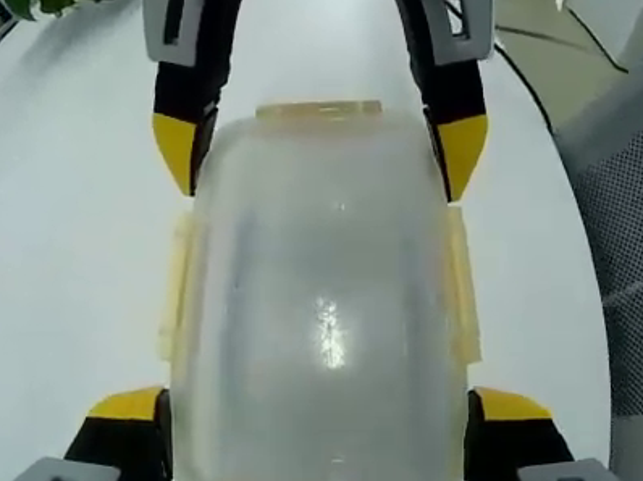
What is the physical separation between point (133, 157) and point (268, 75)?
5.49 inches

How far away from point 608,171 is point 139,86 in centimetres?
44.8

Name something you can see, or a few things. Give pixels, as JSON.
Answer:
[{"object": "white table", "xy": [37, 262]}, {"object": "clear plastic container", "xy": [320, 326]}]

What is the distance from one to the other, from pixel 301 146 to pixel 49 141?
320 mm

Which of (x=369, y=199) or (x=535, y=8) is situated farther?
(x=535, y=8)

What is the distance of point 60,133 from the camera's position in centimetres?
28.6

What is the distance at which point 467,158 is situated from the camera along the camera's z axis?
5.09 inches

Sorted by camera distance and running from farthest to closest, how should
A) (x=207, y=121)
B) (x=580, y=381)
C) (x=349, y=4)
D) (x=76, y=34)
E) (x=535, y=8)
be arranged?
1. (x=535, y=8)
2. (x=76, y=34)
3. (x=349, y=4)
4. (x=580, y=381)
5. (x=207, y=121)

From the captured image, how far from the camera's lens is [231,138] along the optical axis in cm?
17.8

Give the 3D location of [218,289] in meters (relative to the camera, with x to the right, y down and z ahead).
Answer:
(-0.049, 0.024, 0.157)

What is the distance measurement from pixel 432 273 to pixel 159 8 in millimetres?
161

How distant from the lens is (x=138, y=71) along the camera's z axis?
30.8 cm

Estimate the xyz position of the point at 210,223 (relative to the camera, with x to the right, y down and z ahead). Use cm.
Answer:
(-5.6, -0.8, 16.6)

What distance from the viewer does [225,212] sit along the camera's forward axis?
0.170m

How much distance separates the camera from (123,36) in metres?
0.357

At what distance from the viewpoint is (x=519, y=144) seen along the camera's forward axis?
0.760 feet

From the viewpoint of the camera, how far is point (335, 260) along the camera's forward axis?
0.532 ft

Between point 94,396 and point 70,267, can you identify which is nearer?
point 94,396
